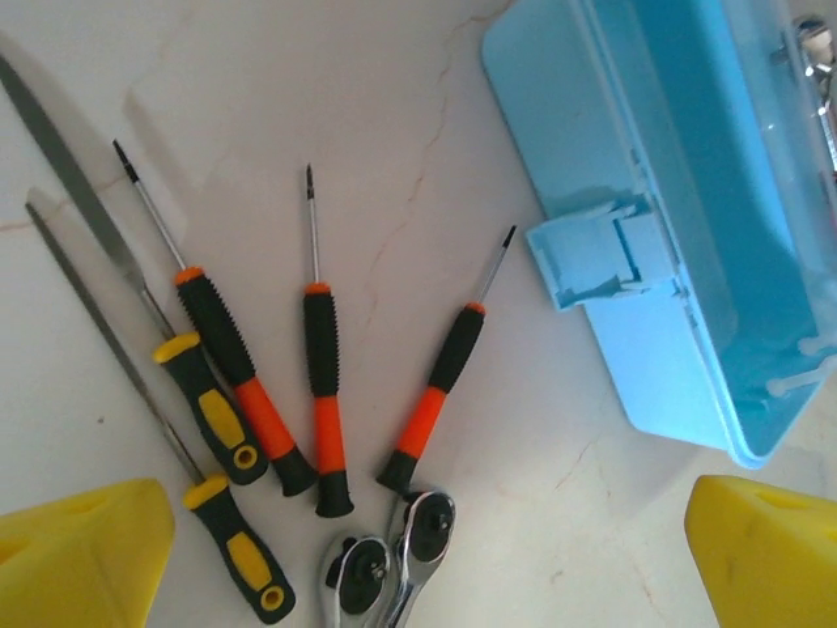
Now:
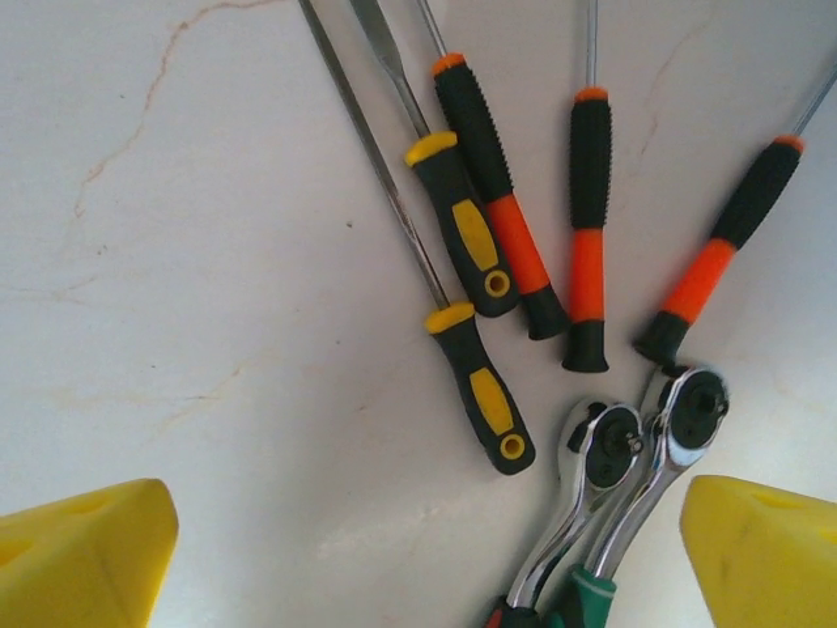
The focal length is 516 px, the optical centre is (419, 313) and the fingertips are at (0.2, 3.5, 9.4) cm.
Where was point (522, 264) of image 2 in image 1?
[269, 435]
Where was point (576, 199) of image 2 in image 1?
[313, 372]
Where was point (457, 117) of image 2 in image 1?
[199, 318]
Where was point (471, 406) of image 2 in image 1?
[231, 568]
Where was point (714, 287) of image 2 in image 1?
[433, 426]
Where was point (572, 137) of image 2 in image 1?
[305, 322]
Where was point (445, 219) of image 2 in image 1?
[194, 405]
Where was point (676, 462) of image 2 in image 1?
[419, 575]
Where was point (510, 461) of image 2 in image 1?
[271, 611]
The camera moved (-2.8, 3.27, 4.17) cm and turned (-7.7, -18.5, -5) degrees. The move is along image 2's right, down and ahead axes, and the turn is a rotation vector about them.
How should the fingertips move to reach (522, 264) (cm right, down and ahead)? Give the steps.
Same point in image 1: (269, 435)
Lens distortion: small
Corrected for the turn = (269, 435) rotated by (7.7, 18.5, 5) degrees = (435, 354)
Disparity in y = 354 − 264 = 90 px
Pixels from centre = 354 − 313 = 41 px
Depth = (focal length × move down − pixels from centre × move ahead) ÷ disparity = (516 × 3.27 − 41 × 4.17) ÷ 90 = (1687.32 − 170.97) ÷ 90 = 1516.35 ÷ 90 = 16.8 cm
Right of the camera = (x − centre x) × depth ÷ focal length = (522 − 419) × 16.8 ÷ 516 = 3.4 cm
Down from the camera = (y − centre y) × depth ÷ focal length = (264 − 313) × 16.8 ÷ 516 = -1.6 cm
Offset = (right, down, depth) − fingertips = (3.4, -1.6, 16.8) − (0.2, 3.5, 9.4) = (3.2, -5.1, 7.4) cm
Between the fingers? no
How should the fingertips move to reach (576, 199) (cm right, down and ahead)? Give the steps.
Same point in image 1: (313, 372)
Lens distortion: small
Corrected for the turn = (313, 372) rotated by (7.7, 18.5, 5) degrees = (480, 300)
Disparity in y = 300 − 199 = 101 px
Pixels from centre = 300 − 313 = -13 px
Depth = (focal length × move down − pixels from centre × move ahead) ÷ disparity = (516 × 3.27 − (-13) × 4.17) ÷ 101 = (1687.32 − (-54.21)) ÷ 101 = 1741.53 ÷ 101 = 17.2 cm
Right of the camera = (x − centre x) × depth ÷ focal length = (576 − 419) × 17.2 ÷ 516 = 5.2 cm
Down from the camera = (y − centre y) × depth ÷ focal length = (199 − 313) × 17.2 ÷ 516 = -3.8 cm
Offset = (right, down, depth) − fingertips = (5.2, -3.8, 17.2) − (0.2, 3.5, 9.4) = (5.0, -7.3, 7.8) cm
Between the fingers? no
